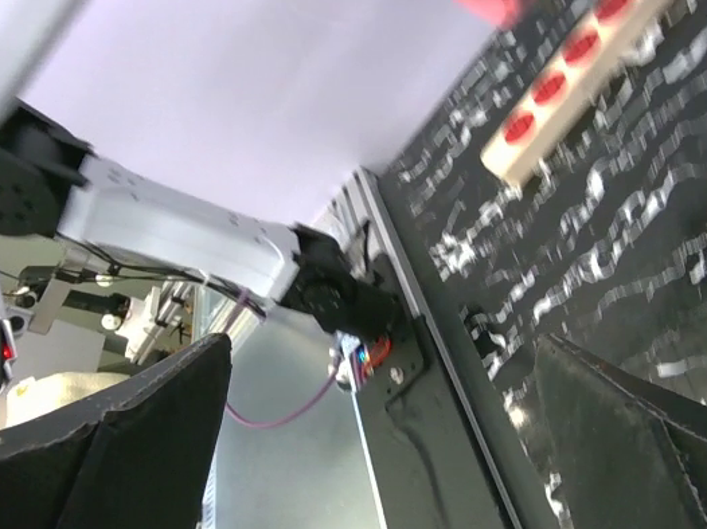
- camera-to-point (460, 410) distance (cm): 46.8
- true distance point (535, 129) to point (331, 290) (cm): 25.1
- farthest of point (129, 312) and point (331, 290): point (129, 312)
- point (489, 38) distance from lens (cm): 67.6
- point (129, 312) to point (460, 410) dist (cm): 119.2
